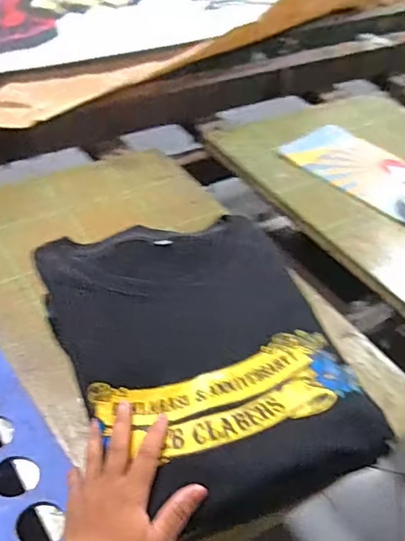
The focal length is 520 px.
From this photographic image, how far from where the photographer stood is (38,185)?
2.507 ft

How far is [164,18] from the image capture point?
1.227 metres

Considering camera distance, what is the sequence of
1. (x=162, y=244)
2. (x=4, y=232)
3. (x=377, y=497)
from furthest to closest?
(x=377, y=497), (x=4, y=232), (x=162, y=244)

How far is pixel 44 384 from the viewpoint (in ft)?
1.657

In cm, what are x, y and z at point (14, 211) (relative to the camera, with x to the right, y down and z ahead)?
(-25.0, -6.9, 72.4)

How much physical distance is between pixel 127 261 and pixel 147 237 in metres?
0.036

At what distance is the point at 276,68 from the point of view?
3.555ft

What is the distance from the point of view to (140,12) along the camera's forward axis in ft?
4.074

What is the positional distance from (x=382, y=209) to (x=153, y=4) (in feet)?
2.560

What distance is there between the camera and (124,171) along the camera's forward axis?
81.0 cm

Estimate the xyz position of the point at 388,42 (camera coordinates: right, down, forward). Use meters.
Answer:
(0.377, -0.437, 1.198)

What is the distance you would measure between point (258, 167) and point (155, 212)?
18.9 cm

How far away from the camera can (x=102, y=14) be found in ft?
4.051

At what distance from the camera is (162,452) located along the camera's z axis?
1.260 ft

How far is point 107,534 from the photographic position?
331 millimetres

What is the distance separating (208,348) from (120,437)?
126 mm

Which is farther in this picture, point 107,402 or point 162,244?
point 162,244

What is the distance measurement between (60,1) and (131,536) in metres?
1.218

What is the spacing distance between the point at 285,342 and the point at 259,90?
0.752m

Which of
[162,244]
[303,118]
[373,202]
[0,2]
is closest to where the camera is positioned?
[162,244]

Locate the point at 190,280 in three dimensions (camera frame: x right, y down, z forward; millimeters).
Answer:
(-12, 15, 514)

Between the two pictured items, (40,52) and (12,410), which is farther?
(40,52)

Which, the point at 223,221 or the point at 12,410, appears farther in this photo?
the point at 223,221
